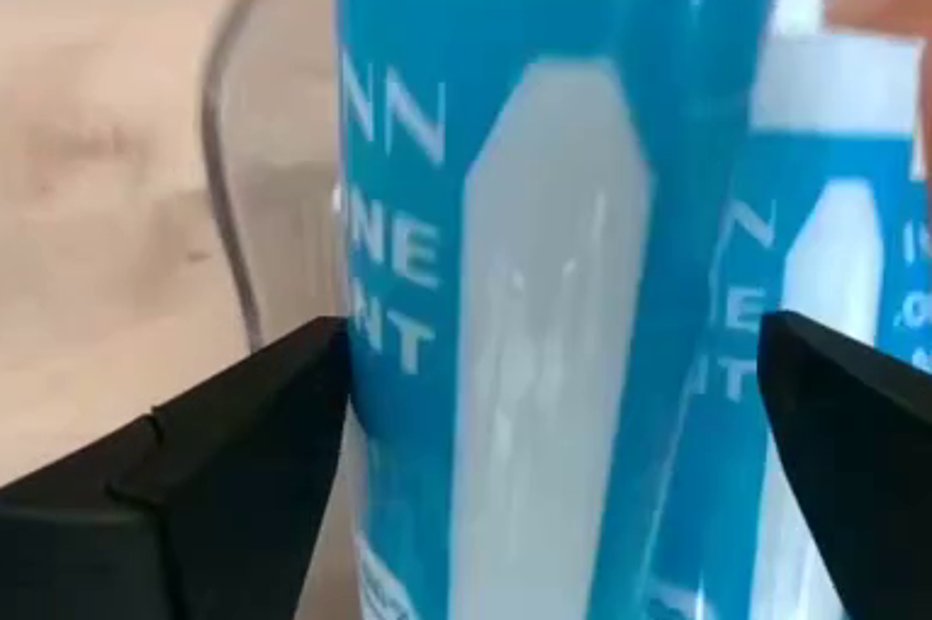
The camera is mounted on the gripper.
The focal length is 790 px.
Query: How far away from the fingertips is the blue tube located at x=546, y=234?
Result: Approximately 30 millimeters.
